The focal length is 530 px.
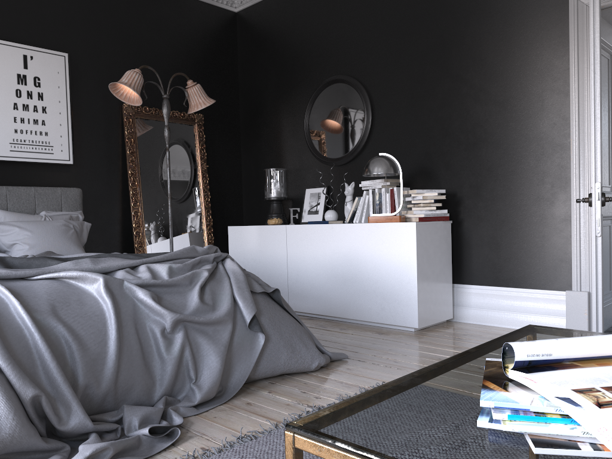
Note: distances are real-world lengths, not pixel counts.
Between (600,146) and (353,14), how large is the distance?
3.18 m

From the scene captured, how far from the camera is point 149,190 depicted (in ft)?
18.4

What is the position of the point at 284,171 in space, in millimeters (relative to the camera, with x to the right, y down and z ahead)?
(-236, -766, 5895)

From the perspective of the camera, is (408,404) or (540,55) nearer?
(408,404)

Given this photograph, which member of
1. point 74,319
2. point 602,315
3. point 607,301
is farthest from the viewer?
point 607,301

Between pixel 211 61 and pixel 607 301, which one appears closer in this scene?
pixel 607 301

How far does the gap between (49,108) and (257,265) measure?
2470 mm

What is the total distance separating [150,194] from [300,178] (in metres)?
1.63

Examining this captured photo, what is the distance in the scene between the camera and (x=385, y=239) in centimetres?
437

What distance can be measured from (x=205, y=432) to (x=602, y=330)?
223 cm

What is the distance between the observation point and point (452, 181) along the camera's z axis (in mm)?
4636

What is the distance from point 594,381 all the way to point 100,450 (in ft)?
5.82

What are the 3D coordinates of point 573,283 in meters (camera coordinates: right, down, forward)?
(2.00, 0.33, 3.96)

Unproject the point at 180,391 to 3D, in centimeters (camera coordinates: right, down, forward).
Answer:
(-64, 77, 268)

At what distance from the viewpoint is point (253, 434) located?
2.30m

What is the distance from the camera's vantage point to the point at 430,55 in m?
4.73

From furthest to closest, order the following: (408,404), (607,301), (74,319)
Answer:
(607,301)
(74,319)
(408,404)

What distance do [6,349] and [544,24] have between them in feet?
13.6

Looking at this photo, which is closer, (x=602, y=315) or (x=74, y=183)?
(x=602, y=315)

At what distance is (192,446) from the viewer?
2.20 metres

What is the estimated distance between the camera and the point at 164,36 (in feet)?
19.2

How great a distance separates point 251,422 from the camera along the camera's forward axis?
96.2 inches

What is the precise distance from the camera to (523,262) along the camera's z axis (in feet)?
13.9
